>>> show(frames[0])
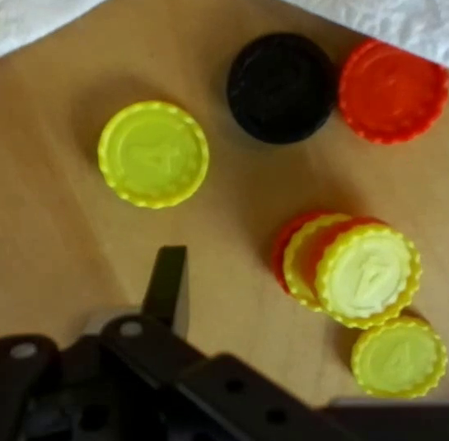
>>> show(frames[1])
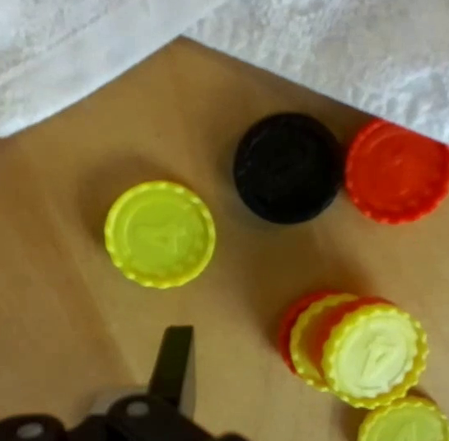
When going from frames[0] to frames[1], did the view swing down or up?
Up.

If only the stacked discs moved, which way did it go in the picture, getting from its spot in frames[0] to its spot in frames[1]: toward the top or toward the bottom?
Toward the bottom.

